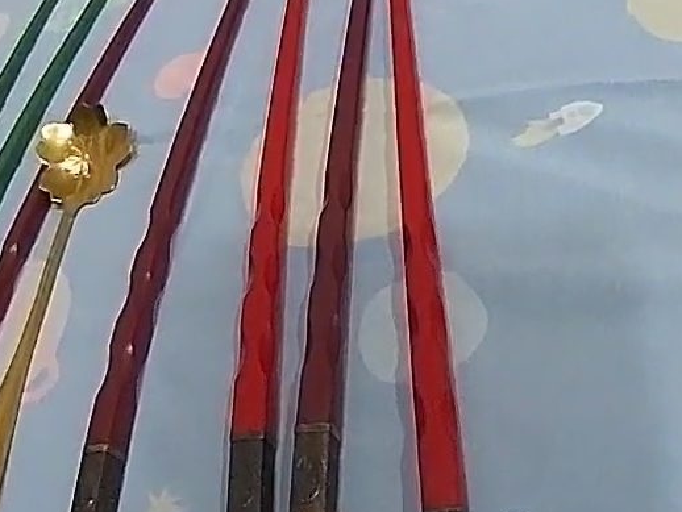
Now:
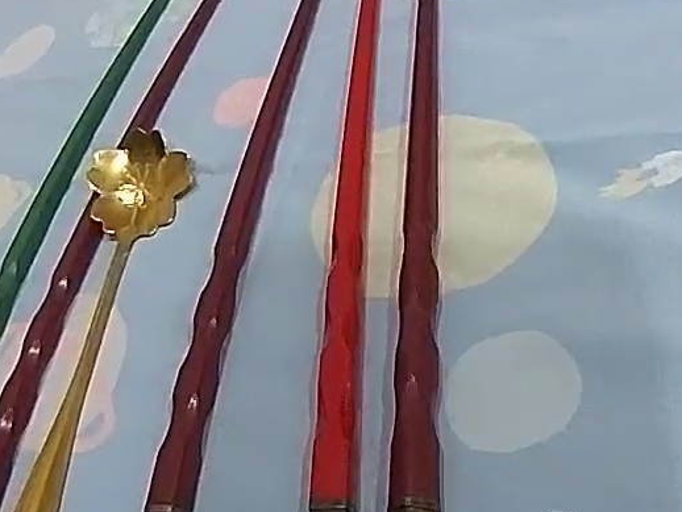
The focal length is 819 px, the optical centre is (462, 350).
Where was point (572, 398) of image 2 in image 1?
[475, 331]
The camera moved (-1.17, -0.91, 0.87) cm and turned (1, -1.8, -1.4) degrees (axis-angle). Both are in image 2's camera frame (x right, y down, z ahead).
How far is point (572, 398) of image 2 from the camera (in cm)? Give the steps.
Match in image 1: (475, 331)
Lens distortion: small
Corrected for the turn = (475, 331) rotated by (-1, 1.8, 1.4) degrees = (501, 346)
Disparity in x = 501 − 572 = -71 px
Pixels from centre = 501 − 462 = 39 px
Depth = (focal length × move right − pixels from centre × move ahead) ÷ disparity = (819 × (-1.17) − 39 × 0.87) ÷ (-71) = (-958.23 − 33.93) ÷ (-71) = -992.16 ÷ (-71) = 14.0 cm
